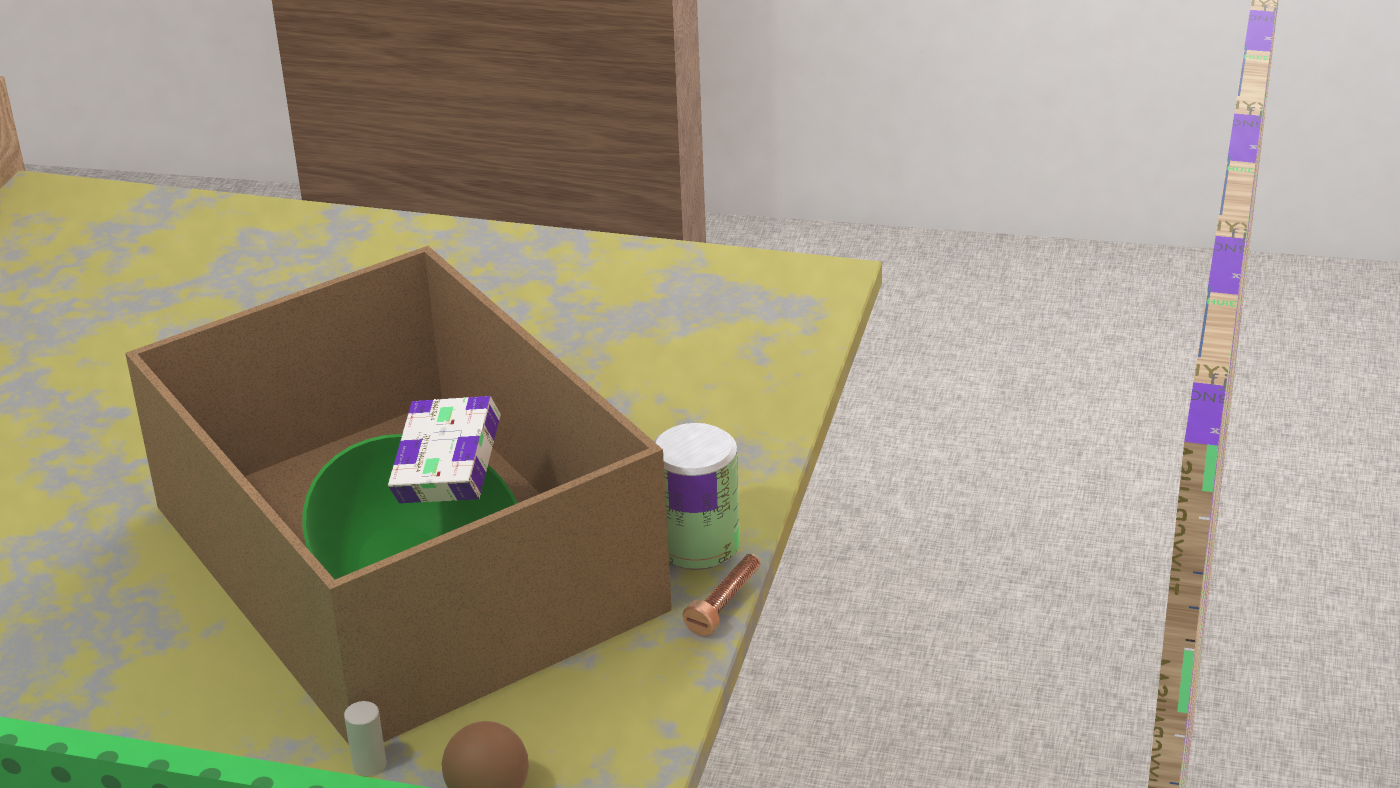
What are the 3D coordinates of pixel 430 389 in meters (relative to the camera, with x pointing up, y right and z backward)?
(0.004, -0.259, -2.233)

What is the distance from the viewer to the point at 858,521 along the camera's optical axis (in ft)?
11.805

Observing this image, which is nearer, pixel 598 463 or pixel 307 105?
pixel 598 463

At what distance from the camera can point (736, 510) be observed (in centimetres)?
201.4

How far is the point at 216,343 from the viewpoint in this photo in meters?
2.068

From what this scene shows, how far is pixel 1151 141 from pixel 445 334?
7.354 ft

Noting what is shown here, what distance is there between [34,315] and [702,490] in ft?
2.725

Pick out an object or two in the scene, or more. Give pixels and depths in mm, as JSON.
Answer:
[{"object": "bolt", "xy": [709, 609], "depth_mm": 1937}, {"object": "box", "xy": [444, 450], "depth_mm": 1956}]

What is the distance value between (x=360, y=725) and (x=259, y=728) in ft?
0.408

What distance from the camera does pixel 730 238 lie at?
14.140 feet

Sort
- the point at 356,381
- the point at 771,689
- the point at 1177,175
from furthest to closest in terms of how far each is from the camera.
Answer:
the point at 1177,175 → the point at 771,689 → the point at 356,381

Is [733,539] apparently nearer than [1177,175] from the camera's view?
Yes

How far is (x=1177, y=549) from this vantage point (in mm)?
1441

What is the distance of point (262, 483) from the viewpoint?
214.5cm

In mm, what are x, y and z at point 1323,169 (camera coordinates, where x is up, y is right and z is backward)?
(395, 1098, -4091)

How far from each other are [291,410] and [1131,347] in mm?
2135

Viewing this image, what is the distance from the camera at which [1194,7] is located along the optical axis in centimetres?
396.7

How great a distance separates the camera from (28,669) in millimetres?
1946
